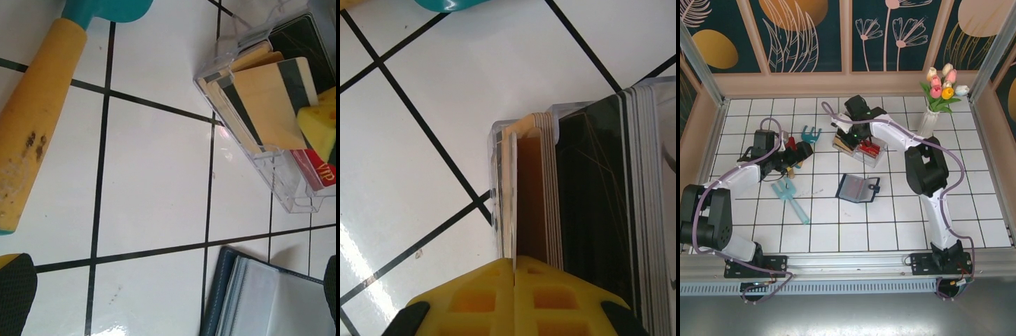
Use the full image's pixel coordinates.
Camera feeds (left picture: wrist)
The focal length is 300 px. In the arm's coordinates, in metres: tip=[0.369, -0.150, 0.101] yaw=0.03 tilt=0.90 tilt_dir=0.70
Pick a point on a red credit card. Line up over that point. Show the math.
Red credit card: pixel (323, 172)
Where the gripper would land: (57, 229)
Offset right in the picture ≈ 0.251 m
Offset up in the picture ≈ 0.029 m
Picture right, in the arm's axes = (cos(yaw), sin(yaw)) = (cos(0.03), sin(0.03)) = (1.000, 0.030)
Picture up, in the arm's axes = (-sin(yaw), cos(yaw)) = (-0.030, 1.000)
Move = offset right * picture right + offset up * picture up = 0.251 * (1.000, 0.030) + 0.029 * (-0.030, 1.000) = (0.250, 0.037) m
New position = tip + move = (0.369, -0.150) + (0.250, 0.037) = (0.619, -0.113) m
Distance to move = sqrt(0.250^2 + 0.037^2) = 0.253 m
Lined up to begin with (within 0.02 m)? 0.253 >= 0.02, so no
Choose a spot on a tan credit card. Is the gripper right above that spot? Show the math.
Tan credit card: pixel (268, 100)
Where the gripper would land: (57, 229)
Offset right in the picture ≈ 0.141 m
Offset up in the picture ≈ 0.085 m
Picture right, in the arm's axes = (cos(yaw), sin(yaw)) = (cos(0.03), sin(0.03)) = (1.000, 0.030)
Picture up, in the arm's axes = (-sin(yaw), cos(yaw)) = (-0.030, 1.000)
Move = offset right * picture right + offset up * picture up = 0.141 * (1.000, 0.030) + 0.085 * (-0.030, 1.000) = (0.138, 0.089) m
New position = tip + move = (0.369, -0.150) + (0.138, 0.089) = (0.507, -0.061) m
Distance to move = sqrt(0.138^2 + 0.089^2) = 0.164 m
Lined up (within 0.02 m)? 0.164 >= 0.02, so no
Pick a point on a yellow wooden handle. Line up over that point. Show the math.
Yellow wooden handle: pixel (17, 134)
Where the gripper would land: (57, 229)
Offset right in the picture ≈ -0.028 m
Offset up in the picture ≈ 0.046 m
Picture right, in the arm's axes = (cos(yaw), sin(yaw)) = (cos(0.03), sin(0.03)) = (1.000, 0.030)
Picture up, in the arm's axes = (-sin(yaw), cos(yaw)) = (-0.030, 1.000)
Move = offset right * picture right + offset up * picture up = -0.028 * (1.000, 0.030) + 0.046 * (-0.030, 1.000) = (-0.029, 0.045) m
New position = tip + move = (0.369, -0.150) + (-0.029, 0.045) = (0.340, -0.105) m
Distance to move = sqrt((-0.029)^2 + 0.045^2) = 0.054 m
Lined up to begin with (within 0.02 m)? 0.054 >= 0.02, so no
